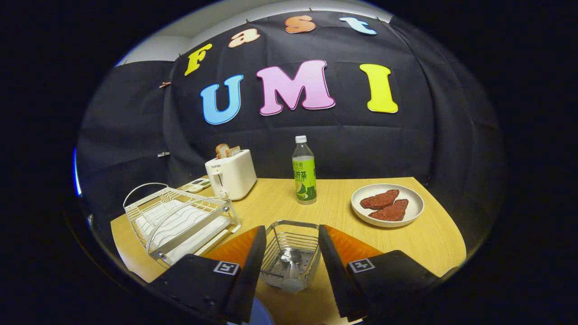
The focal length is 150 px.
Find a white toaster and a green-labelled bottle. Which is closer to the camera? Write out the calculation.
White toaster: pixel (231, 176), depth ~ 45.5 cm
Green-labelled bottle: pixel (303, 174), depth ~ 39.1 cm
Depths: 39.1 < 45.5
Answer: green-labelled bottle
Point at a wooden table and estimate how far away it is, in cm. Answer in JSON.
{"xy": [334, 199], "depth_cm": 42.7}
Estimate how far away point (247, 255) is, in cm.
8.7
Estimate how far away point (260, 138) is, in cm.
69.5
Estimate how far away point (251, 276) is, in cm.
6.7
